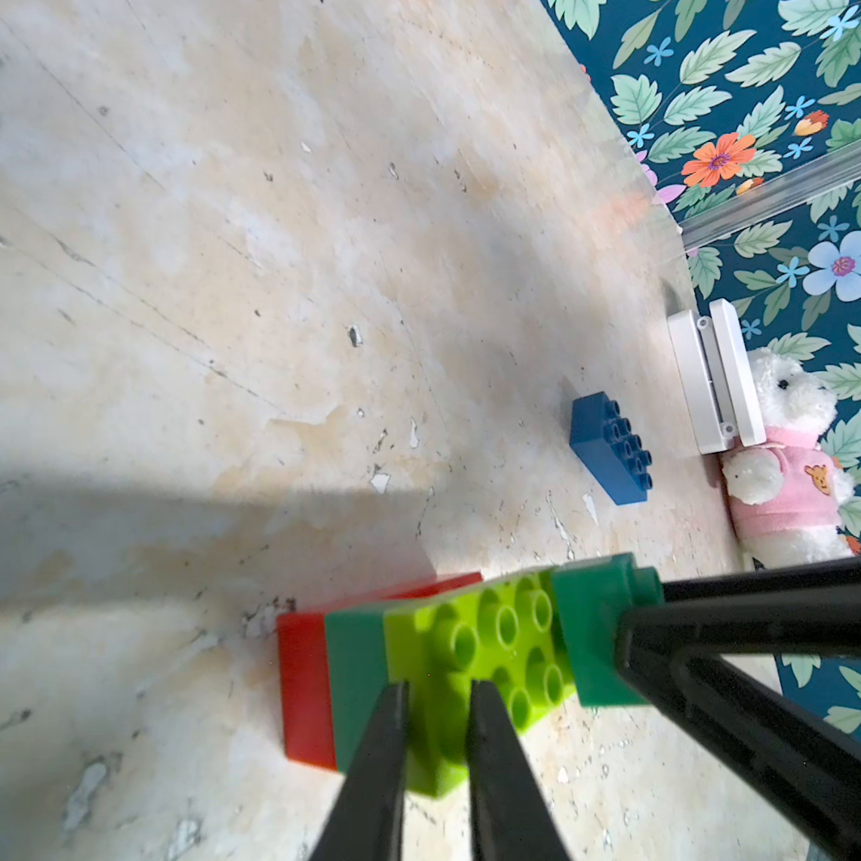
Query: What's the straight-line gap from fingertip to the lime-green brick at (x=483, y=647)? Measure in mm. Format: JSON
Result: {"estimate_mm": 13}
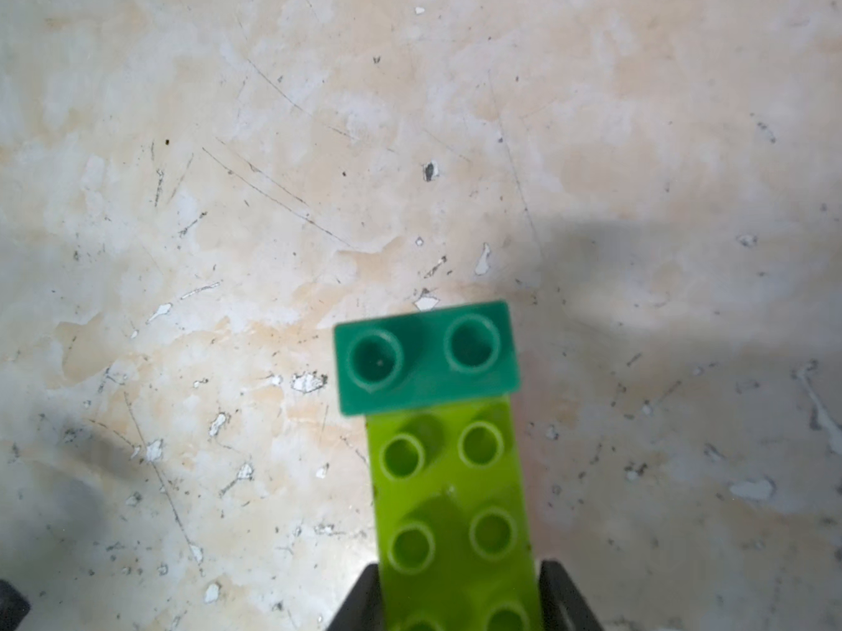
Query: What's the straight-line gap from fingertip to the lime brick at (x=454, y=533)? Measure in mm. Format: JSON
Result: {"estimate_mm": 19}
